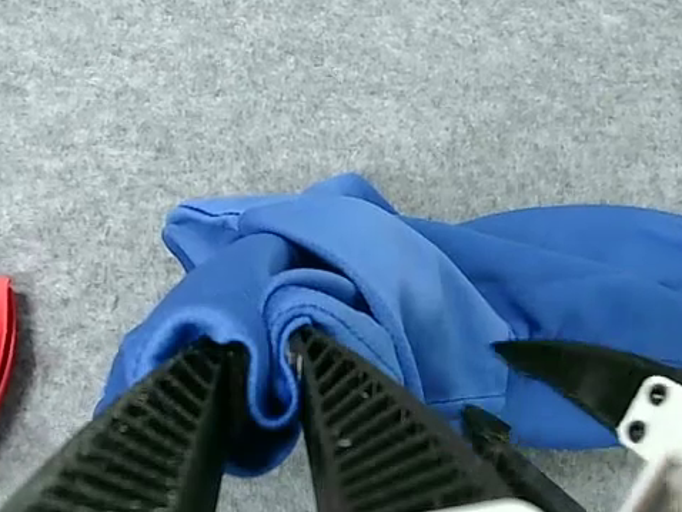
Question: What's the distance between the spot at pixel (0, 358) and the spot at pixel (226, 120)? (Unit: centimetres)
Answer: roughly 16.0 centimetres

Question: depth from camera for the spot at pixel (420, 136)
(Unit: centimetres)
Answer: roughly 35.0 centimetres

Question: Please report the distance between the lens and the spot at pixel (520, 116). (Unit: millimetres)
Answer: roughly 362 millimetres

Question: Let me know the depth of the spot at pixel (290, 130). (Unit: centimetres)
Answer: roughly 34.3 centimetres

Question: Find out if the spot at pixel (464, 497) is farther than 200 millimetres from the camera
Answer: no

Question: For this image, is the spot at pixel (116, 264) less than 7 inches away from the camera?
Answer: no

